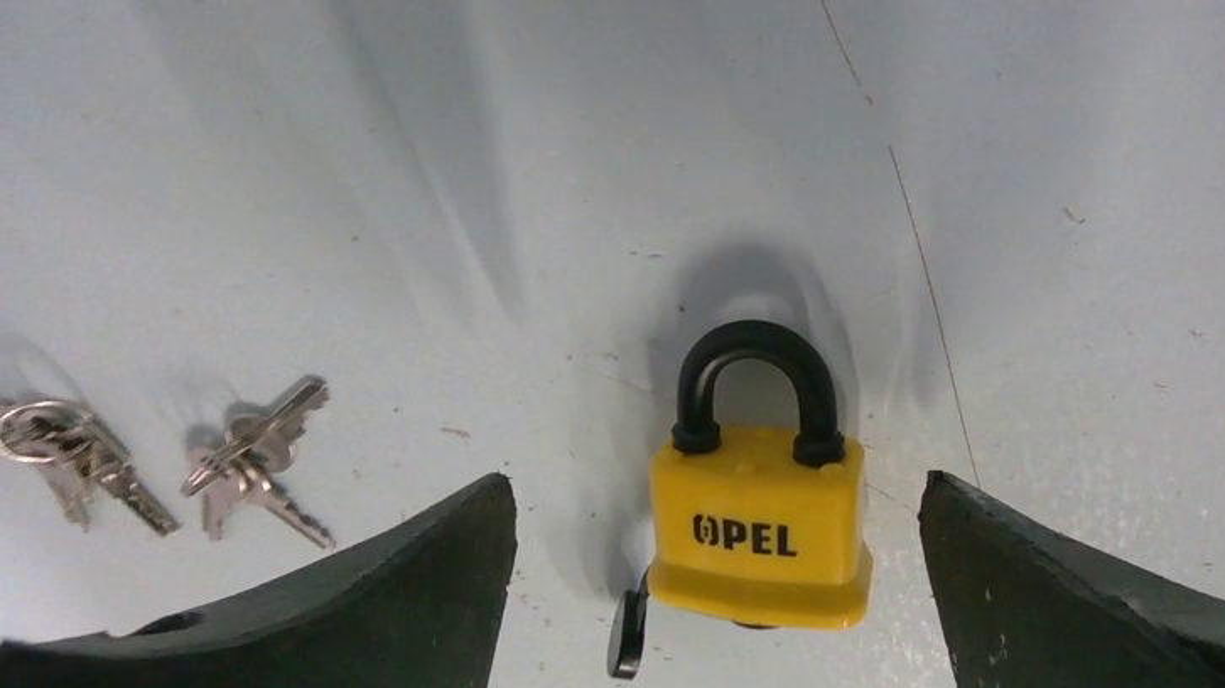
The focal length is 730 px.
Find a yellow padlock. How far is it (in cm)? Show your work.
Location: (761, 564)
Endpoints: (758, 624), (767, 323)
Span in the image = sqrt((767 - 758)^2 + (624 - 323)^2) = 301 px
True span ≈ 6.3 cm
Distance from the camera = focal length * true span / span in the image = 730 * 6.3 / 301 = 15.3 cm
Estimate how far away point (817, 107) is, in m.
0.131
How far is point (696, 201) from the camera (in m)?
0.143
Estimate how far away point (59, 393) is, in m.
0.200
